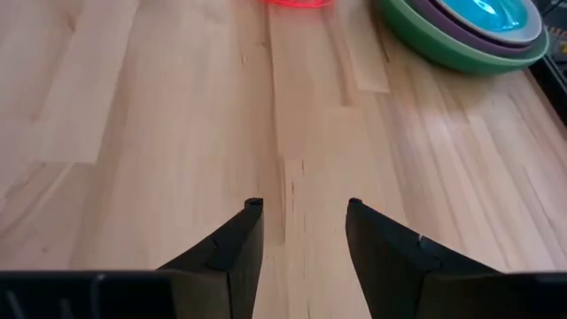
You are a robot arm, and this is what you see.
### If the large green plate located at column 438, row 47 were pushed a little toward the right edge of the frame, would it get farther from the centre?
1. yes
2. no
1

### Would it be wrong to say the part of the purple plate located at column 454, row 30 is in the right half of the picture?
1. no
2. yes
1

